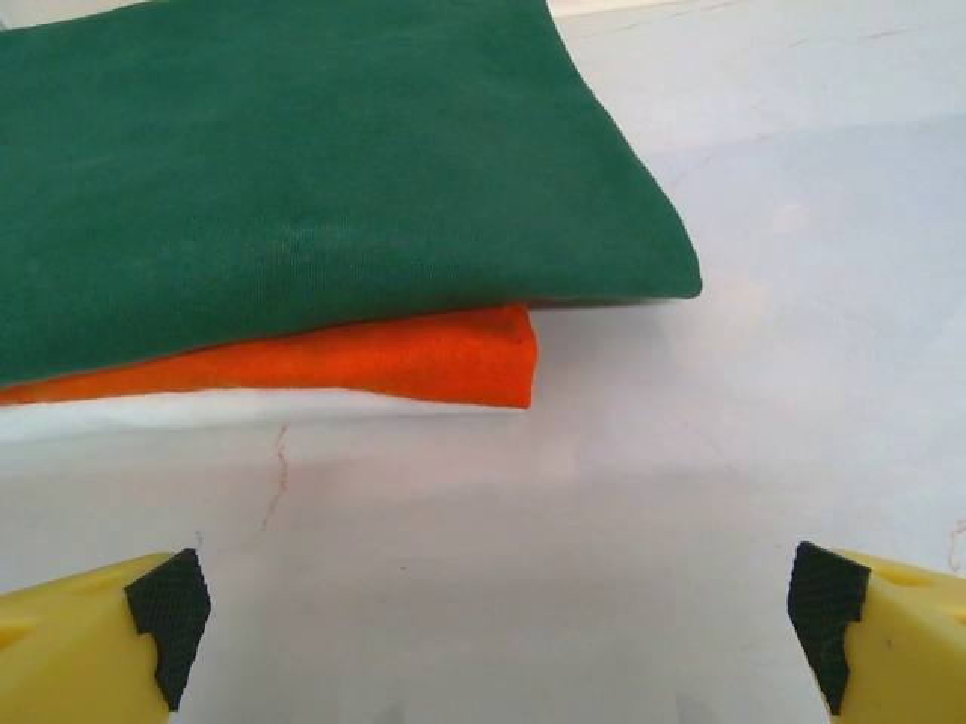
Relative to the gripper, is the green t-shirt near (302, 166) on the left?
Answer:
Yep.
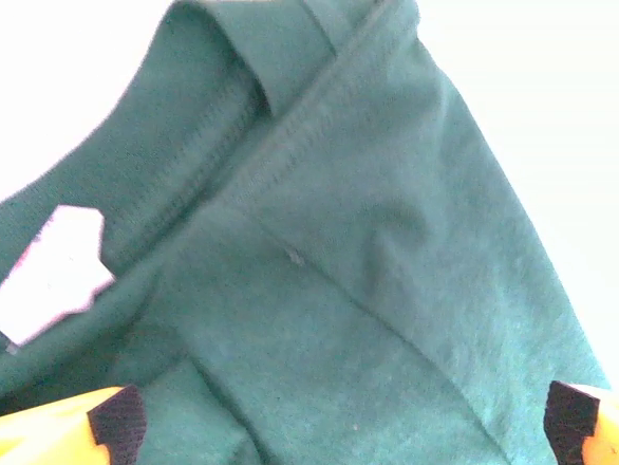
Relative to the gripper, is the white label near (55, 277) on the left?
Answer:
Yep.
